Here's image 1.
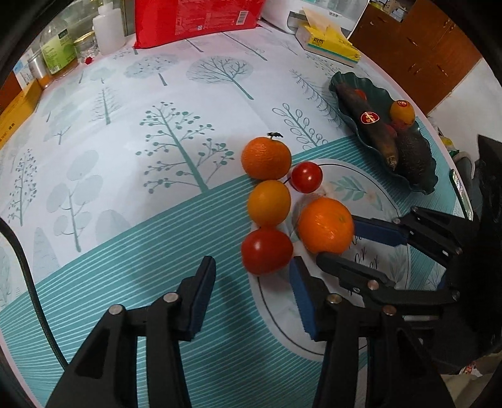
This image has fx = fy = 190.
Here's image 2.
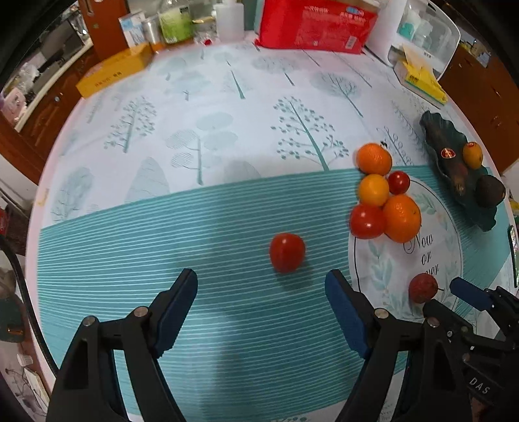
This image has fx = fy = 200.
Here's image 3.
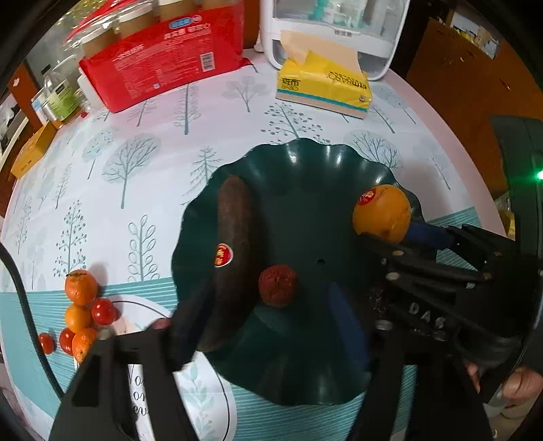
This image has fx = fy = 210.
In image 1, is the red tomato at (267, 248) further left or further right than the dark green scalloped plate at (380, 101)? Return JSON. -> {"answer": "left"}
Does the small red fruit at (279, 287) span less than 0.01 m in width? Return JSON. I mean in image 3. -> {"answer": false}
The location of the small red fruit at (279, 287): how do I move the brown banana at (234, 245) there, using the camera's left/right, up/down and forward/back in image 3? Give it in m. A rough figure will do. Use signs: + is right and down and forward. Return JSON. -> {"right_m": 0.03, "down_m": 0.03, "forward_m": -0.01}
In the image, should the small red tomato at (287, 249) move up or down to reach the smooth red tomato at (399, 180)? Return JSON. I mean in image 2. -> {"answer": "up"}
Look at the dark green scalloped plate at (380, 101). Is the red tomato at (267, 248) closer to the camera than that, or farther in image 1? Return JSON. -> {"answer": "closer"}
